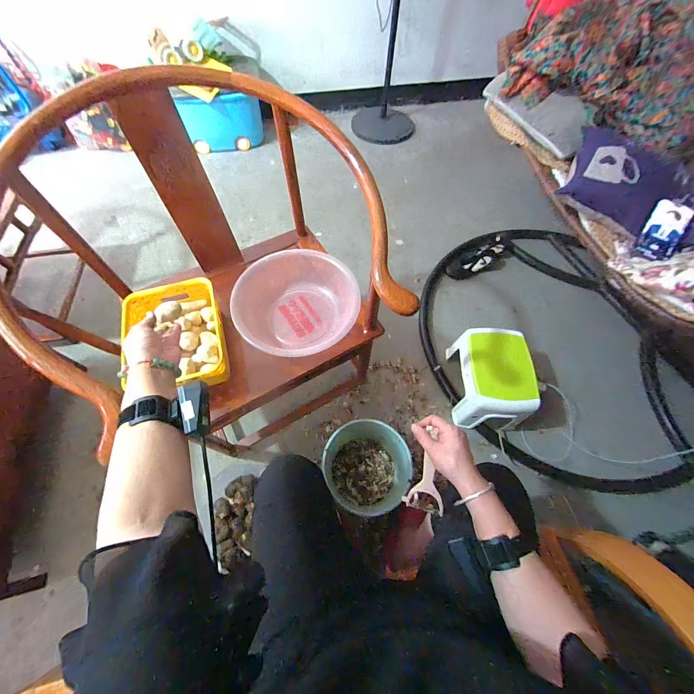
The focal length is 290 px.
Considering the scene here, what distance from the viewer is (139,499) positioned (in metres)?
0.29

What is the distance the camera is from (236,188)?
5.342 feet

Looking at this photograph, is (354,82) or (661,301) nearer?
(661,301)

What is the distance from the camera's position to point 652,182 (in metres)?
0.75

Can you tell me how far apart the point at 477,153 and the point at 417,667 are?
217.2 centimetres

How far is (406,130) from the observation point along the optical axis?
6.529ft

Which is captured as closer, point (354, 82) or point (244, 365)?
point (244, 365)

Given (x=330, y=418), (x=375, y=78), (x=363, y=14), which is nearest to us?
(x=330, y=418)

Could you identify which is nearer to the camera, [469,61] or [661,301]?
[661,301]

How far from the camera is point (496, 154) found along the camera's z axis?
1667mm

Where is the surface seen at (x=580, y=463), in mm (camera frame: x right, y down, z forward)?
(798, 400, 1007)

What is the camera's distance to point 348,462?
92.7 centimetres

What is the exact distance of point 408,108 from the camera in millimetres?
2114

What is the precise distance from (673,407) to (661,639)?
97.1 cm

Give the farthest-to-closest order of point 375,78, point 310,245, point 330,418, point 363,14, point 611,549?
point 375,78, point 363,14, point 330,418, point 310,245, point 611,549

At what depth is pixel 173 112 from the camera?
2.010ft

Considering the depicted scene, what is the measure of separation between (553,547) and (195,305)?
3.094ft

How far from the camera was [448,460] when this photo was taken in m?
0.46

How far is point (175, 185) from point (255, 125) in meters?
1.34

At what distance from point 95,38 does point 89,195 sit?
0.79 meters

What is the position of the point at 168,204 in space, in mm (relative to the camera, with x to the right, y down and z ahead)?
(-420, -337, 695)

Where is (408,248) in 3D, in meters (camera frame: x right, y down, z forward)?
(0.307, -0.487, 1.461)

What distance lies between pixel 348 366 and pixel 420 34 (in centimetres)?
210.8
